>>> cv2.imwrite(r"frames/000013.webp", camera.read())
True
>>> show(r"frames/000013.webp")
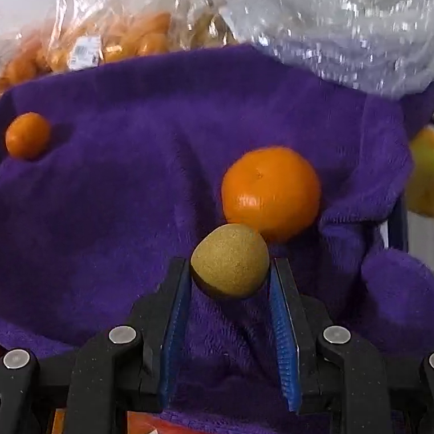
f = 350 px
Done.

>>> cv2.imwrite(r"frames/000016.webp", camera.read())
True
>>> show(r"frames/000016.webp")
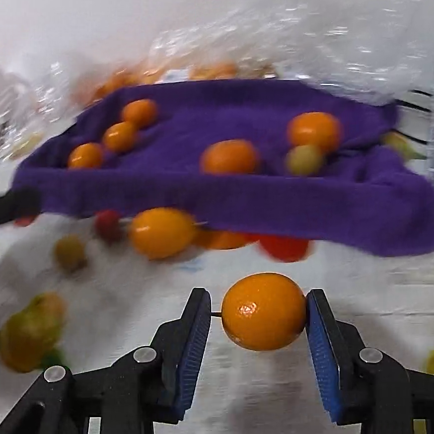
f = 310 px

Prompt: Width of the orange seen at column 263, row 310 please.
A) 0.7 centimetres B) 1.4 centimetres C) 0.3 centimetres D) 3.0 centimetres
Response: D

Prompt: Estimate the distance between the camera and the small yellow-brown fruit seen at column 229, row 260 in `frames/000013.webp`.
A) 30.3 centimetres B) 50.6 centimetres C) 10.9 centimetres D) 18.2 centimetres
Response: C

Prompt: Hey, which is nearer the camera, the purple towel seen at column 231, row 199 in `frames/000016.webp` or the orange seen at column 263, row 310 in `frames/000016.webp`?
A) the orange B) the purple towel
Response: A

